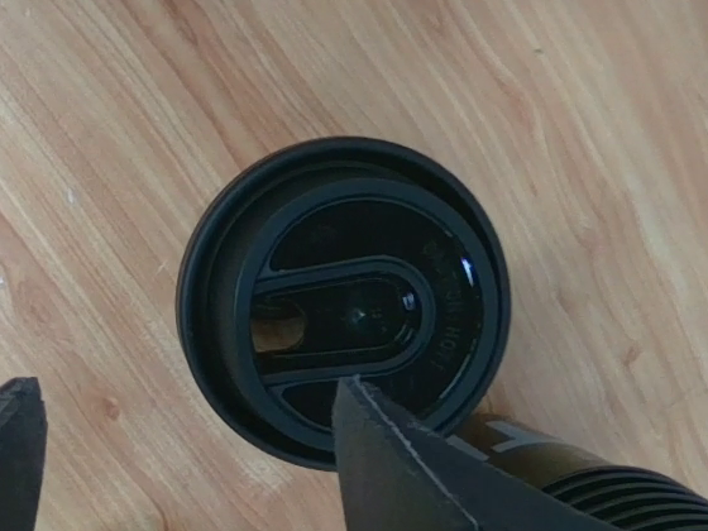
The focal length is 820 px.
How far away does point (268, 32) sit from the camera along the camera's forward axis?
0.969ft

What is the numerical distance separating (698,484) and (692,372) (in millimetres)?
51

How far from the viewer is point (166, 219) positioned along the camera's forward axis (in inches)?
11.56

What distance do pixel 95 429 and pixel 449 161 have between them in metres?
0.168

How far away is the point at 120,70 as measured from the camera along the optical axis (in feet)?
0.924

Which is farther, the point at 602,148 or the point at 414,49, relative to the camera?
the point at 602,148

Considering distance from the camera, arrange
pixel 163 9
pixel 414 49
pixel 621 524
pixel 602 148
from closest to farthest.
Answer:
1. pixel 621 524
2. pixel 163 9
3. pixel 414 49
4. pixel 602 148

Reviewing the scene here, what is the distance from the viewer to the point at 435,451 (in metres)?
0.108

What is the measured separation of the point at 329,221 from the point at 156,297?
4.65 inches

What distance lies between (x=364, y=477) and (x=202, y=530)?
21.6cm

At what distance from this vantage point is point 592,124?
0.337 metres

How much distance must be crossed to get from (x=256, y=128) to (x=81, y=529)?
0.168 metres

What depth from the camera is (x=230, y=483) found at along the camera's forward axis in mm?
316

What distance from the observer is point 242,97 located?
29.6 cm

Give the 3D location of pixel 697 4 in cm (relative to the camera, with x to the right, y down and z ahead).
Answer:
(12.6, -9.8, 34.2)

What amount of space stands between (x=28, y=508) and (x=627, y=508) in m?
0.166

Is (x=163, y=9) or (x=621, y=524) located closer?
(x=621, y=524)

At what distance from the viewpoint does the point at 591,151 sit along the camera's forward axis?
0.339 metres

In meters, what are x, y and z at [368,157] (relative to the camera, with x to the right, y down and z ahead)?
(0.002, -0.027, 0.215)

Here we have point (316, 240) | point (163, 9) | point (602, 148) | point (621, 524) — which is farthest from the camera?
point (602, 148)

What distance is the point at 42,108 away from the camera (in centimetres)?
27.5

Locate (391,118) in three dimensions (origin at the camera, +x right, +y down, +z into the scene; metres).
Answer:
(0.012, -0.054, 0.314)

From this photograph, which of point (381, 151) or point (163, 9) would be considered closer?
point (381, 151)
